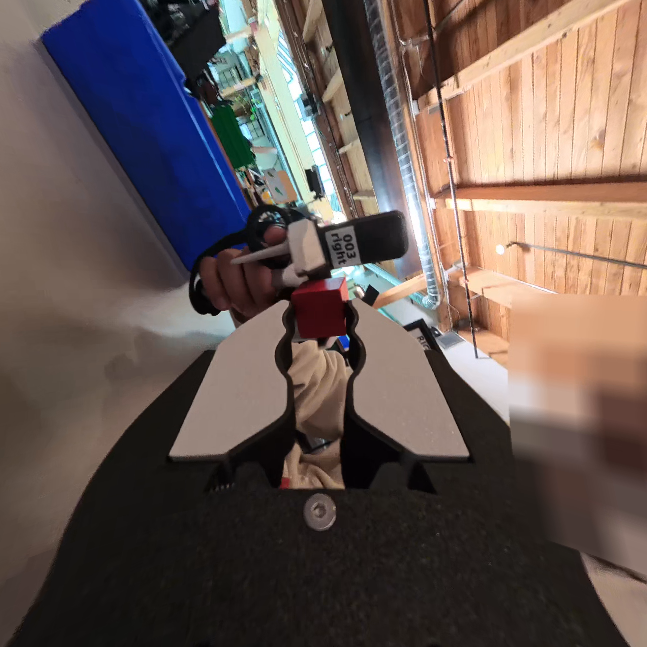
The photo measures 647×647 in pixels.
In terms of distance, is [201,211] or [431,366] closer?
[431,366]

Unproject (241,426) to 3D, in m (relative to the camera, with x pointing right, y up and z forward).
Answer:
(-0.021, -0.026, 0.068)

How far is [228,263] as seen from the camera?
0.220 metres

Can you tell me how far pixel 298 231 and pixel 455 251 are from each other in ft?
16.658

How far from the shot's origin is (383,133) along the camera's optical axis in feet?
12.580

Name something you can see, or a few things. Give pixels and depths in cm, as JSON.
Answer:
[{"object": "red cube", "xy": [320, 311], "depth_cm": 13.5}]

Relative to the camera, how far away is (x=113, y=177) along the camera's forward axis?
0.964 feet

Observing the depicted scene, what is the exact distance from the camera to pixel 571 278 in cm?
293.7

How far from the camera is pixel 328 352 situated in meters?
0.549

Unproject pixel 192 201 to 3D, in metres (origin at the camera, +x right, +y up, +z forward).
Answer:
(-0.165, 0.154, 0.342)

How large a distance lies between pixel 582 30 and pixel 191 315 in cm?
341.5

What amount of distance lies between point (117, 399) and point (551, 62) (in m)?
3.668

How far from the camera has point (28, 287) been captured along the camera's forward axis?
0.150m

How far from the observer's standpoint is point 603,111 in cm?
209.5

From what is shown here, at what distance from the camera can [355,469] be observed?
41.8 centimetres

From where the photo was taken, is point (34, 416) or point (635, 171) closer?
point (34, 416)

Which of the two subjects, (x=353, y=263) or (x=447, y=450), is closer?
(x=447, y=450)

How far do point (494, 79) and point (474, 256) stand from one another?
7.249 ft
